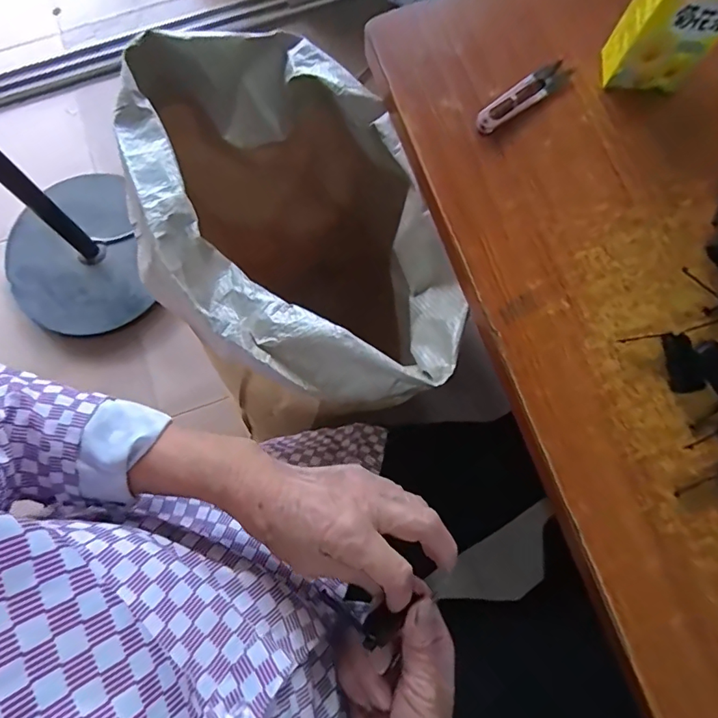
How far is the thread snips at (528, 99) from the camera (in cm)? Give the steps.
Edge pixels: (476, 129), (563, 67)
True span ≈ 9.5 cm
Span in the image = √((563 − 476)² + (129 − 67)²) = 107 px
Focal length ≈ 480 px
Distance from the camera = focal length × true span ÷ span in the image = 480 × 9.5 ÷ 107 = 42.6 cm
